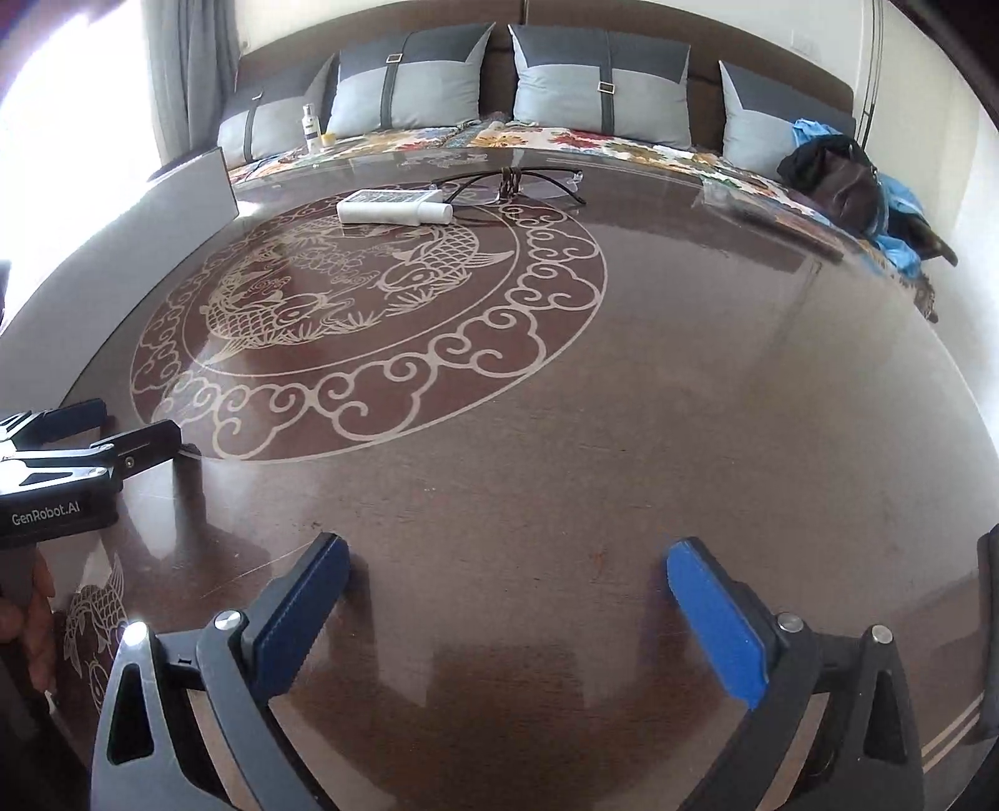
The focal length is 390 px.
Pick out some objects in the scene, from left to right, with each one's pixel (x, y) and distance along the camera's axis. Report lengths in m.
1. white bottle: [309, 126], 0.763 m
2. white plastic tube: [412, 213], 0.247 m
3. floral bedspread: [487, 133], 0.797 m
4. black eyeglasses: [504, 184], 0.282 m

